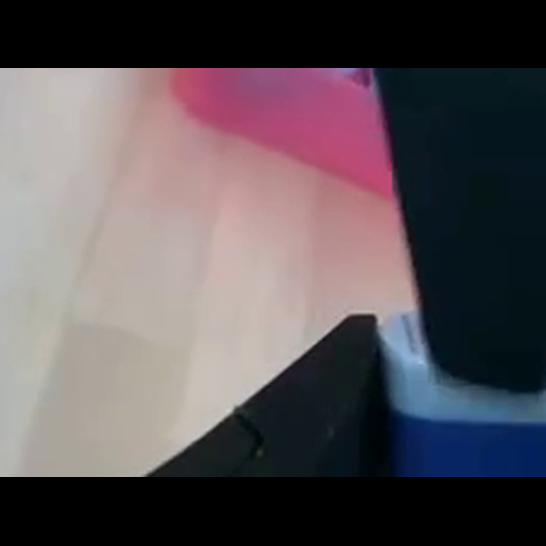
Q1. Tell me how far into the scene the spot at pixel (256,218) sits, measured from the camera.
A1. About 35 cm

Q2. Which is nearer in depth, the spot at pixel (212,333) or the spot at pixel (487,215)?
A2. The spot at pixel (487,215)

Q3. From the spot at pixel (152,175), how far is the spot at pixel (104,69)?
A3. About 5 cm

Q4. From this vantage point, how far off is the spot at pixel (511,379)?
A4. About 7 cm

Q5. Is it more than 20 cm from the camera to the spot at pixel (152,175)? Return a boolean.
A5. True

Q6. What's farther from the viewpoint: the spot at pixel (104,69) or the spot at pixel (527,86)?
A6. The spot at pixel (104,69)

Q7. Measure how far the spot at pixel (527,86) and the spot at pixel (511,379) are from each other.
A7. About 3 cm

